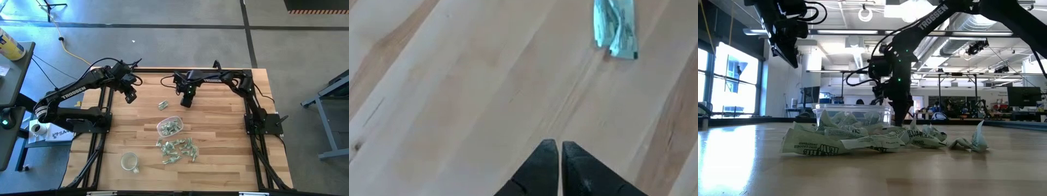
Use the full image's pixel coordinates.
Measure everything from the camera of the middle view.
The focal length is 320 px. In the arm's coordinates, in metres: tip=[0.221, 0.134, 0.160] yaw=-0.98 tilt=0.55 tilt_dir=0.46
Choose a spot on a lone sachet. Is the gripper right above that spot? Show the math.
Lone sachet: pixel (615, 19)
Where the gripper would land: (531, 164)
Gap right in the image ≈ 0.078 m
Gap up in the image ≈ 0.131 m
Image right, in the arm's axes = (cos(yaw), sin(yaw)) = (cos(-0.98), sin(-0.98)) = (0.557, -0.830)
Image up, in the arm's axes = (-sin(yaw), cos(yaw)) = (0.830, 0.557)
Move = gap right × image right + gap up × image up = 0.078 × (0.557, -0.830) + 0.131 × (0.830, 0.557) = (0.152, 0.008) m
New position = tip + move = (0.221, 0.134) + (0.152, 0.008) = (0.373, 0.142) m
Length of the move = √(0.152² + 0.008²) = 0.152 m
Lined up (within 0.02 m)? 0.152 ≥ 0.02, so no
